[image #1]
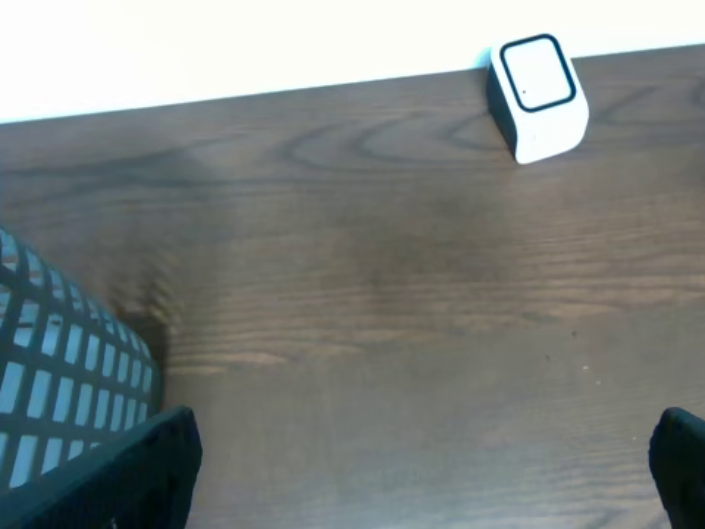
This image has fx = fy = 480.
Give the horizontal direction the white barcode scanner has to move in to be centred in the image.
left
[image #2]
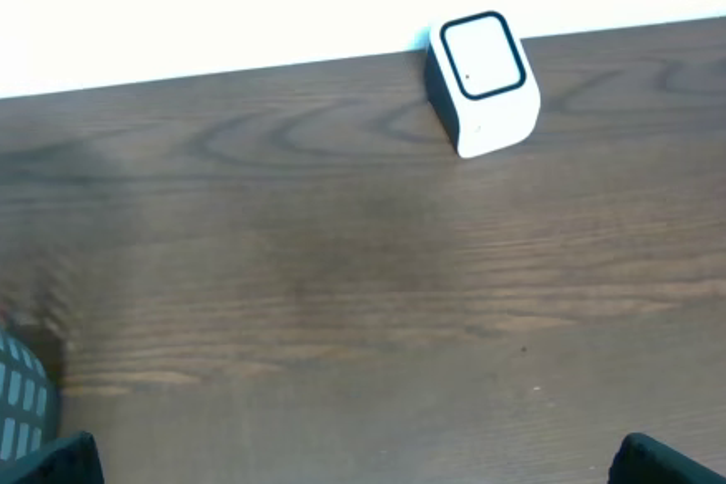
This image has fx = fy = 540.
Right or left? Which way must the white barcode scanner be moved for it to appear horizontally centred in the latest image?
left
